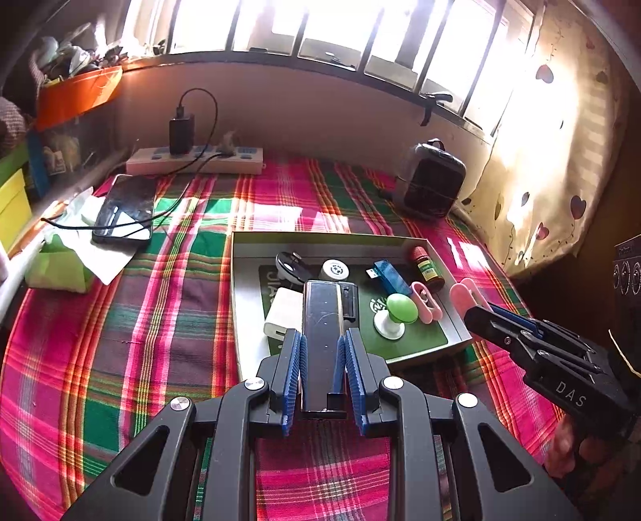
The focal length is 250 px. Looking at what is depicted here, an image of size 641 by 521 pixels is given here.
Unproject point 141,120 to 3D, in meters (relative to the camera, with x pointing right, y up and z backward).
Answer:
(-0.398, 0.340, -0.362)

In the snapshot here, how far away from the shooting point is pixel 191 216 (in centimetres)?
28.1

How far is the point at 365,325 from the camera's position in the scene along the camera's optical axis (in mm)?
233

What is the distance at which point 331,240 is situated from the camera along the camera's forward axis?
0.27 metres

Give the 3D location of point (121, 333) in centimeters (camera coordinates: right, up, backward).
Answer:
(-17.1, -5.3, -15.8)

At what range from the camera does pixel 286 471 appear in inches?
5.05

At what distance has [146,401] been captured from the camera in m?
0.13

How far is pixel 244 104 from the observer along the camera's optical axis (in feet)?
1.33

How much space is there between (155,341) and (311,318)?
0.14 meters

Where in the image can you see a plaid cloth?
[120,341]

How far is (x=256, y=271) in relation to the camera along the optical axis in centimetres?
24.3

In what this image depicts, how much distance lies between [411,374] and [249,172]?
385mm

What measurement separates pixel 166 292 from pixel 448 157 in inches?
17.81

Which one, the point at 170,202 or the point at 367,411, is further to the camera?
the point at 170,202

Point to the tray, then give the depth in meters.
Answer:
(240, 289), 0.224 meters

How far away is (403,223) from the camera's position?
1.317 ft

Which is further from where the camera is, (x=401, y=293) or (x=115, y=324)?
(x=401, y=293)

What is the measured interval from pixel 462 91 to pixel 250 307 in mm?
677

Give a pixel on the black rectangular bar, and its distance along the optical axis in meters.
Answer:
[321, 321], 0.128 meters

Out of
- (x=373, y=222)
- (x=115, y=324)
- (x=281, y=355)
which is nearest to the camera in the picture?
(x=281, y=355)
